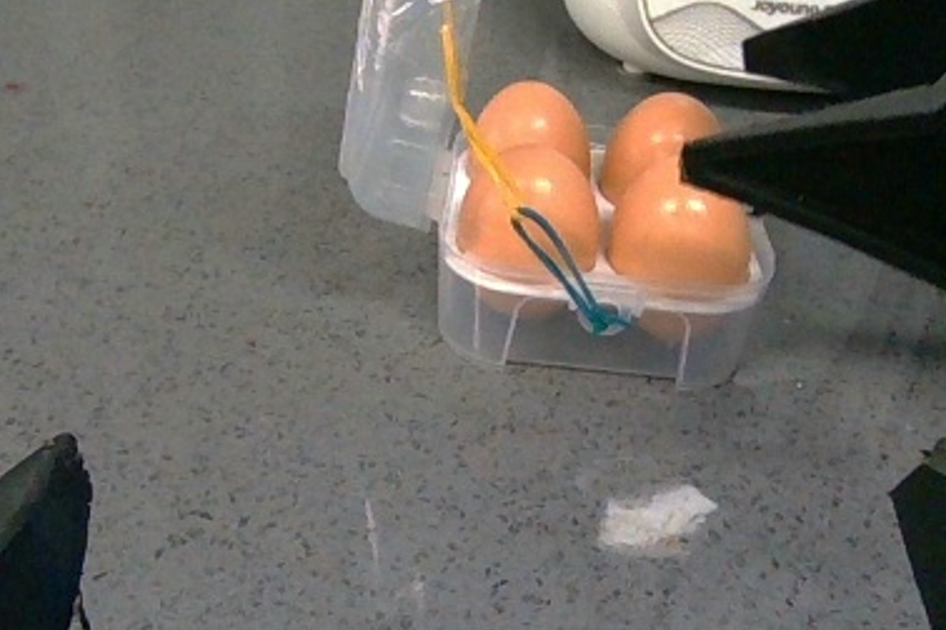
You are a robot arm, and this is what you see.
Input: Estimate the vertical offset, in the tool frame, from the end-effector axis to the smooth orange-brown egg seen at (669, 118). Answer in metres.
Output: down by 0.053 metres
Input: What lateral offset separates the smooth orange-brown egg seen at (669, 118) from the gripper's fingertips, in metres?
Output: right by 0.079 metres
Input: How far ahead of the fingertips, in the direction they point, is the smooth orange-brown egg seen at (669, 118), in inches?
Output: 9.1 inches
